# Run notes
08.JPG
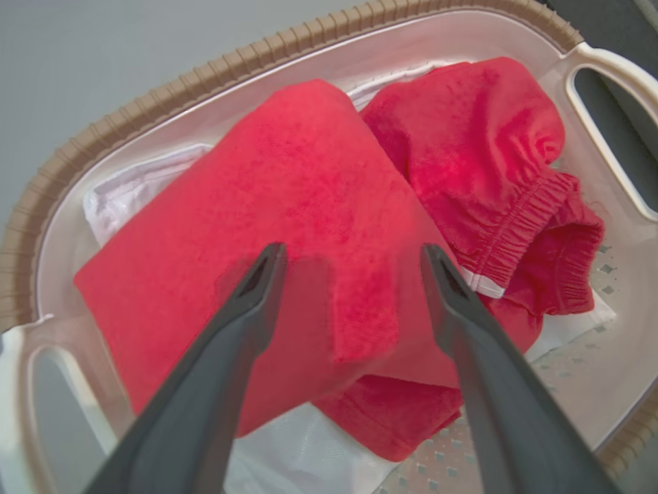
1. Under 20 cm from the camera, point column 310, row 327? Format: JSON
{"result": true}
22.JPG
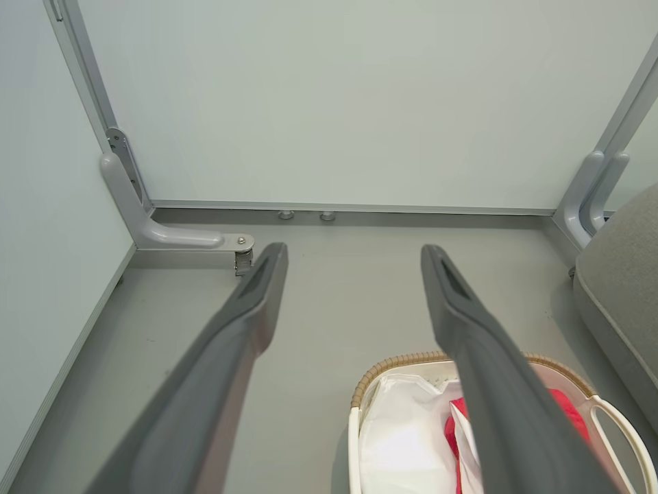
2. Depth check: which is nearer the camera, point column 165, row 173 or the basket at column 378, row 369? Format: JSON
{"result": "basket at column 378, row 369"}
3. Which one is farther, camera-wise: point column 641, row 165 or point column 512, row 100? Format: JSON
{"result": "point column 641, row 165"}
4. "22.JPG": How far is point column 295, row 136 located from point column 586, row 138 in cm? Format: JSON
{"result_cm": 58.9}
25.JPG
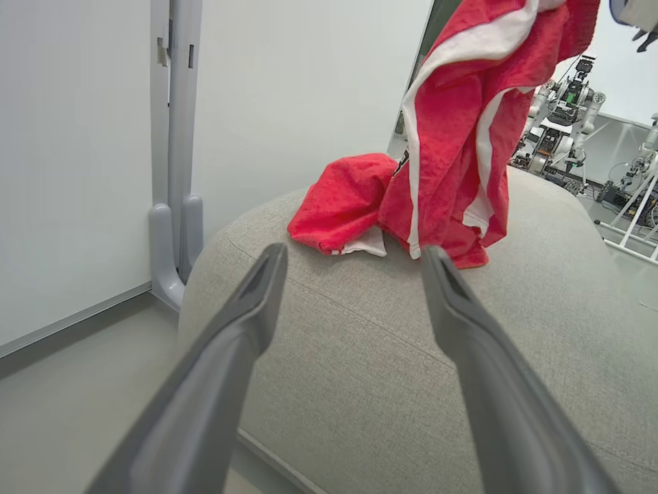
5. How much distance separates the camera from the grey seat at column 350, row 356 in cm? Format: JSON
{"result_cm": 30.3}
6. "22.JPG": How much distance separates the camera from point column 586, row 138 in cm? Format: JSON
{"result_cm": 64.3}
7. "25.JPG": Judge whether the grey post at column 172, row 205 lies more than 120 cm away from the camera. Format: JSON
{"result": false}
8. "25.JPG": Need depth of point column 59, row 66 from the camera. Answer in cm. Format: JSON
{"result_cm": 38.7}
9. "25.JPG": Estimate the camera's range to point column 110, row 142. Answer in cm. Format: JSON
{"result_cm": 47.6}
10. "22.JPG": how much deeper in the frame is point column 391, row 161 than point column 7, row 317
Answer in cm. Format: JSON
{"result_cm": 31.2}
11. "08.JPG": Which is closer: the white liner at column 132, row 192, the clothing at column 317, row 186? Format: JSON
{"result": "clothing"}
